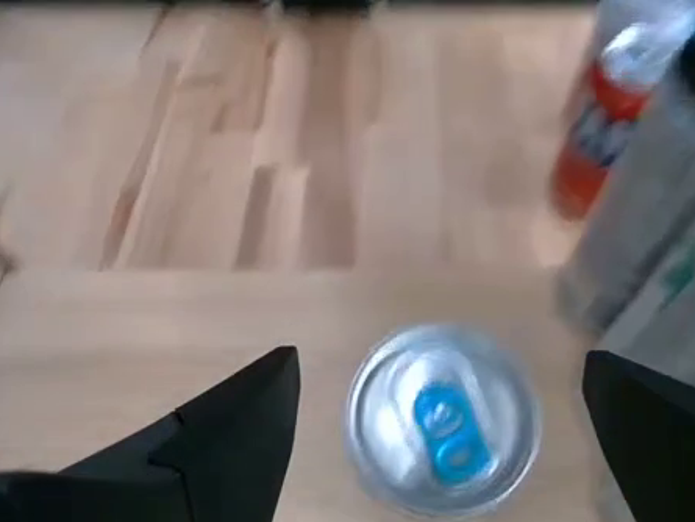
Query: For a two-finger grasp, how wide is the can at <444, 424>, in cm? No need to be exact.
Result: Approximately 10 cm
